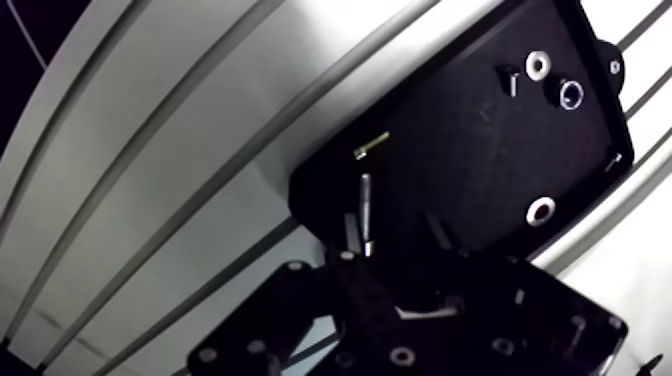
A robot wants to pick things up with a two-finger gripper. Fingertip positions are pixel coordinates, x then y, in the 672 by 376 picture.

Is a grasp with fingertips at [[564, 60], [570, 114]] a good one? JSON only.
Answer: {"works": true}

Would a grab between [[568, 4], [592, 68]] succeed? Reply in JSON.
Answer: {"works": false, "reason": "misses"}

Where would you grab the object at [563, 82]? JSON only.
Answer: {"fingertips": [[549, 124], [572, 59]]}

